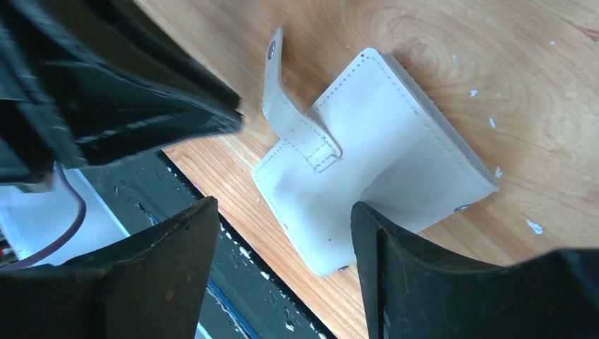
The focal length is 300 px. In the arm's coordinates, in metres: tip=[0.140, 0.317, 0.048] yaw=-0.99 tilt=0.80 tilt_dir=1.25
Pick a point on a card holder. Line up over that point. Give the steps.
Card holder: at (373, 148)
Spot straight below the gripper: (304, 193)
Gap right in the picture ≈ 0.037 m
Gap up in the picture ≈ 0.029 m
Picture right, in the arm's axes = (cos(yaw), sin(yaw)) = (cos(-0.99), sin(-0.99)) = (0.549, -0.836)
Picture up, in the arm's axes = (-sin(yaw), cos(yaw)) = (0.836, 0.549)
Move = gap right × picture right + gap up × picture up = 0.037 × (0.549, -0.836) + 0.029 × (0.836, 0.549) = (0.045, -0.015) m
Target = tip + move = (0.140, 0.317) + (0.045, -0.015) = (0.185, 0.302) m
Distance to move = √(0.045² + (-0.015)²) = 0.047 m
Lined up to begin with (within 0.02 m)? 0.047 ≥ 0.02, so no
